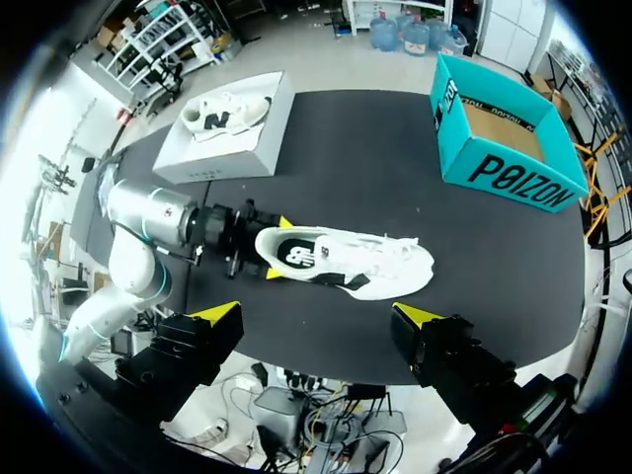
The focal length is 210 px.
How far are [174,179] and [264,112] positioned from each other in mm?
335

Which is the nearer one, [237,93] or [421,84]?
[237,93]

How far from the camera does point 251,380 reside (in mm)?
1092

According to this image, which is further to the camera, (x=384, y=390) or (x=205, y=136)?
(x=384, y=390)

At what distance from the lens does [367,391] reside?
826 mm

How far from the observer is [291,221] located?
1.398 ft

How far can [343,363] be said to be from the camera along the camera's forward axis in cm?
34.0

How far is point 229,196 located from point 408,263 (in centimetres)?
42.2

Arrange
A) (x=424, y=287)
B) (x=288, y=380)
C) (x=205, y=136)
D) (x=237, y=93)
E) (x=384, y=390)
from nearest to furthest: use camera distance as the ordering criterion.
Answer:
(x=424, y=287), (x=237, y=93), (x=205, y=136), (x=384, y=390), (x=288, y=380)

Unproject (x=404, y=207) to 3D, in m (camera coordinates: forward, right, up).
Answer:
(0.383, 0.169, 0.049)

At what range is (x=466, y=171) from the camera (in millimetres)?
311

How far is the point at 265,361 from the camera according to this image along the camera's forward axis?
37.0 cm

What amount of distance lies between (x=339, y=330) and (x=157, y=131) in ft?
3.62

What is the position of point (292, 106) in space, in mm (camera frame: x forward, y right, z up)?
(509, -71, 356)

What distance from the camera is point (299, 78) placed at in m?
1.66

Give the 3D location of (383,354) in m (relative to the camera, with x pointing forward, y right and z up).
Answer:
(0.330, 0.123, -0.226)

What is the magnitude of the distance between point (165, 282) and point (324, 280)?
324 mm

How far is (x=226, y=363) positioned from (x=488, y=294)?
1.52 meters

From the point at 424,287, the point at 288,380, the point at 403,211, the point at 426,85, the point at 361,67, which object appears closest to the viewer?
the point at 424,287

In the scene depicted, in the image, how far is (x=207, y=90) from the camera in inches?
79.61

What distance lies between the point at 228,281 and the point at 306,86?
189.2 cm

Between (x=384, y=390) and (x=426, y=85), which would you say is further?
(x=426, y=85)

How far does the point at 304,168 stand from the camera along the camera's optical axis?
1.474ft
